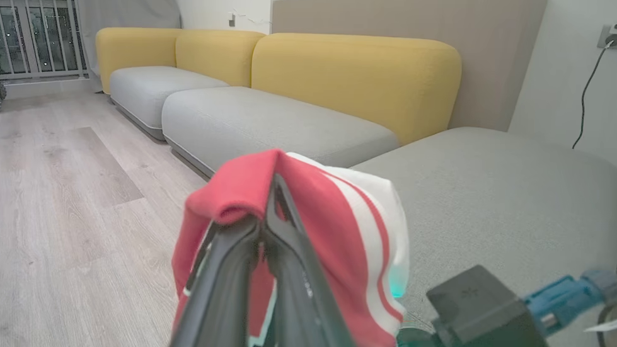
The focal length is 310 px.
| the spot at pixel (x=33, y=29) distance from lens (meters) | 2.6 |
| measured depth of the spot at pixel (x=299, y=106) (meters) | 1.4 |
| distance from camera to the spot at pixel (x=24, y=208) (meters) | 1.1 |
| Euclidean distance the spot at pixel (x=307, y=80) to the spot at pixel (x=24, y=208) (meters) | 1.4 |
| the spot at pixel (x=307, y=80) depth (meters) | 1.6 |
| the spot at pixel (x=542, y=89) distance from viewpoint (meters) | 1.4 |
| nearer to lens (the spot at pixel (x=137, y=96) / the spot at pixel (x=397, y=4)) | spot at pixel (x=397, y=4) |
